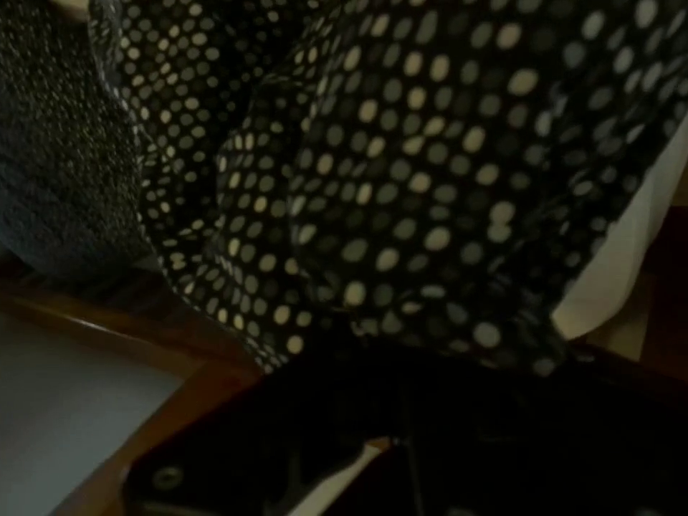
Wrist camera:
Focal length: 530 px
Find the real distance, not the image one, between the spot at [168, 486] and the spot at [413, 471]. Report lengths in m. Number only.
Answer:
0.038
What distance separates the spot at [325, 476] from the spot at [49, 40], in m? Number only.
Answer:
0.704
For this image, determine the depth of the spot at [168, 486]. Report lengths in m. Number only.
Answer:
0.081
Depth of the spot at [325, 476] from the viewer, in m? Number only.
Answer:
0.115
